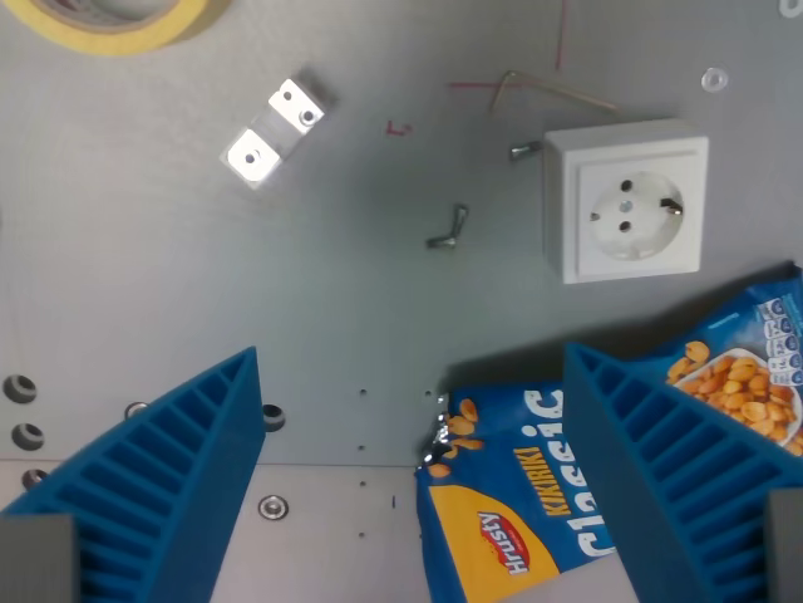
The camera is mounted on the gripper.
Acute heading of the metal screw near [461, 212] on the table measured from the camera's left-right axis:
54°
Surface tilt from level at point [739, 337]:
9°
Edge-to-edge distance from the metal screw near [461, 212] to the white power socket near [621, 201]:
1.5 inches
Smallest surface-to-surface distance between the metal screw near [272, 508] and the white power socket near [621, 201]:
8.3 inches
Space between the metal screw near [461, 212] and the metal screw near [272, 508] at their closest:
7.0 inches
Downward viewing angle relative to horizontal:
68°
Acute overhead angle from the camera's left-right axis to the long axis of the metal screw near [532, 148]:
16°
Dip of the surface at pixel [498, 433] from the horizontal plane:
11°
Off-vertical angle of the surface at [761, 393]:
78°
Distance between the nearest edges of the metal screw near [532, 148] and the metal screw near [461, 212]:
1.3 inches
